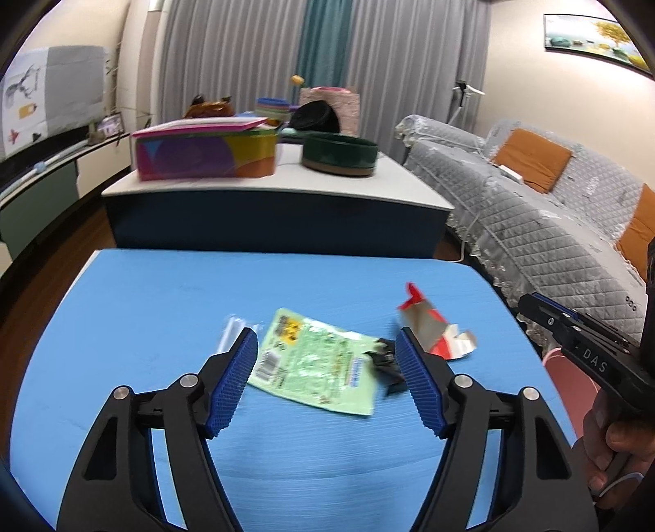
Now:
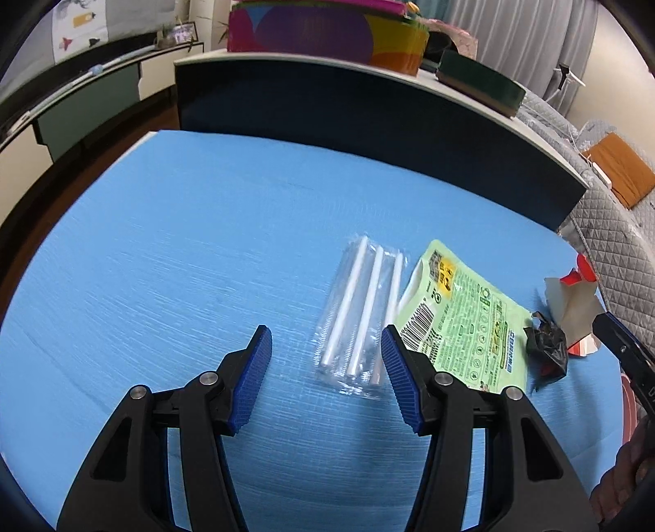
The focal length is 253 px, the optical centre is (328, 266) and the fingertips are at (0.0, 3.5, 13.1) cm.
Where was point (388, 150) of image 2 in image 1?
[261, 239]
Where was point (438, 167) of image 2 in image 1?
[305, 241]
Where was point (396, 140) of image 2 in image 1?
[263, 233]
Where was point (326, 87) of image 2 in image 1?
[204, 206]
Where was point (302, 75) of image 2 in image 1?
[186, 199]
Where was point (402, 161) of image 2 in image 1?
[275, 245]
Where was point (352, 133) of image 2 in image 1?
[231, 234]
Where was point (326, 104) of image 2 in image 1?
[207, 218]
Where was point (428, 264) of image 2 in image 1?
[274, 326]
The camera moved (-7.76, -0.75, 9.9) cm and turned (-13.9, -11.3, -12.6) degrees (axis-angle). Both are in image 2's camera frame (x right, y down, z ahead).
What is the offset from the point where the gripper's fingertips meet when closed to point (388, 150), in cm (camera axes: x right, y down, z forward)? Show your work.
In image 1: (261, 239)
Lens distortion: too large to triangulate
Estimated depth ≈ 25.5 cm
Right of the camera ≈ 6.7 cm
Down from the camera ≈ -12.9 cm
Offset = (right, down, depth) - fingertips = (6.7, -12.9, 25.5) - (0.0, 3.5, 13.1) = (6.7, -16.4, 12.4) cm
Between the fingers? no
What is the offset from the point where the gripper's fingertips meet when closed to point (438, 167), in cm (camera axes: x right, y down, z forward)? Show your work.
In image 1: (305, 241)
Lens distortion: too large to triangulate
Estimated depth ≈ 25.4 cm
Right of the camera ≈ 12.7 cm
Down from the camera ≈ -11.4 cm
Offset = (right, down, depth) - fingertips = (12.7, -11.4, 25.4) - (0.0, 3.5, 13.1) = (12.7, -14.9, 12.3) cm
Between the fingers? no
